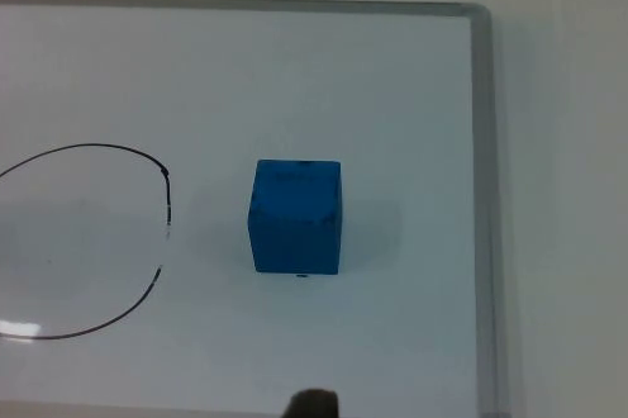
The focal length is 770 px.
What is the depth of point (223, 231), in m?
0.490
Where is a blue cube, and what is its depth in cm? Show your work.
Position in the image: (295, 204)
Endpoints: (295, 161), (295, 272)
Size in pixels = 272 - 161 = 111 px
Actual size ≈ 6.7 cm
Distance = focal length · actual size / size in pixels = 770 · 6.7 / 111 = 46.5 cm
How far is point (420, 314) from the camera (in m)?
0.445
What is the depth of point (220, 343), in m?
0.438
